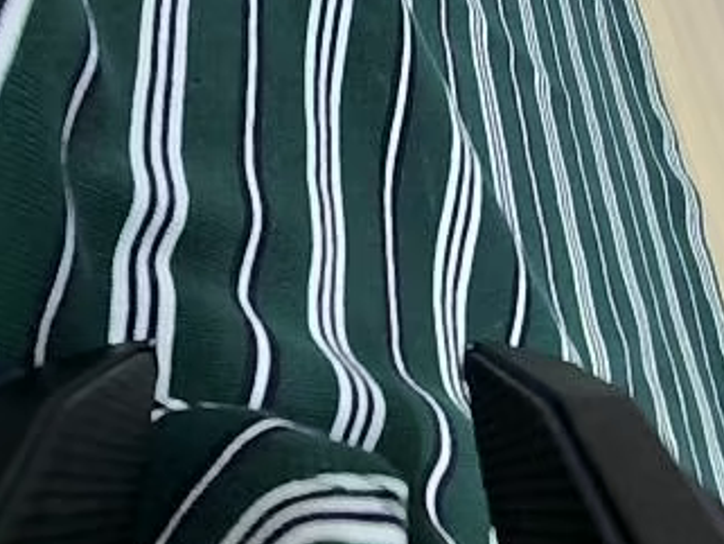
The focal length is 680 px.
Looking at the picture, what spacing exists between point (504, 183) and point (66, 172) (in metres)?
0.142

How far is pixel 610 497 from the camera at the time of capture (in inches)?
2.46

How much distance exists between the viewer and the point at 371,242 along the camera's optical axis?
6.06 inches

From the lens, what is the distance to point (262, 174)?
5.36 inches

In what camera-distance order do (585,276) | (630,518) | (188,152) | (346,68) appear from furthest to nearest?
(585,276), (346,68), (188,152), (630,518)

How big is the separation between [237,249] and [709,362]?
23.3 cm

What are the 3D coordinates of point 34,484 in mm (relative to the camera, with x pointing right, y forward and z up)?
(-30, 61, -20)

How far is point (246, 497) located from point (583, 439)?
39 mm

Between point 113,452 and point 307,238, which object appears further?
point 307,238

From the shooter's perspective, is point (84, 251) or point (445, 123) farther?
point (445, 123)

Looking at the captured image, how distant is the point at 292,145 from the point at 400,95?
0.123ft

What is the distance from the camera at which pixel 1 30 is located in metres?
0.096

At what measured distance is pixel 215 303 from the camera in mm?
118

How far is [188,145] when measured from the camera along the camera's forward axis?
0.125 meters

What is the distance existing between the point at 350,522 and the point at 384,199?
0.092 metres

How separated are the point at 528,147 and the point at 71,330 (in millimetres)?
179

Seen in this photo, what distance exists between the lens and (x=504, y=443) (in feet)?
0.278

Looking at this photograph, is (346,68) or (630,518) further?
(346,68)

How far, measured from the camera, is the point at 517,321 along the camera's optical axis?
18.7cm

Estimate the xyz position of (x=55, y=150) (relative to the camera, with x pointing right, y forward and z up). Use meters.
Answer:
(-0.046, 0.099, 0.018)

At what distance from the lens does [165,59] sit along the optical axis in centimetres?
12.8

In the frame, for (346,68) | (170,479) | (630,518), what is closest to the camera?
(630,518)

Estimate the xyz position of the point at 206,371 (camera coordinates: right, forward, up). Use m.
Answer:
(-0.026, 0.112, -0.017)
